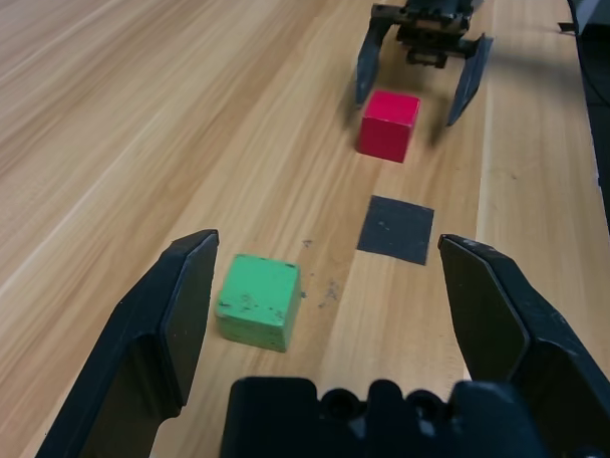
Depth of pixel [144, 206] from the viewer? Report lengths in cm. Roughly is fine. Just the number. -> 32
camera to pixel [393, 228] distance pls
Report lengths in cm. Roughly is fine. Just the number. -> 29
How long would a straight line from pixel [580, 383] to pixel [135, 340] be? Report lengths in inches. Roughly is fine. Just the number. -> 3
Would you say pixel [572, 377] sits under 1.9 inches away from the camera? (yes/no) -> No.
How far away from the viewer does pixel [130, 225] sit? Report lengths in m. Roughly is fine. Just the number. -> 0.30
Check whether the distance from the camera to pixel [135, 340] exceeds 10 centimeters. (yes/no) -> No.
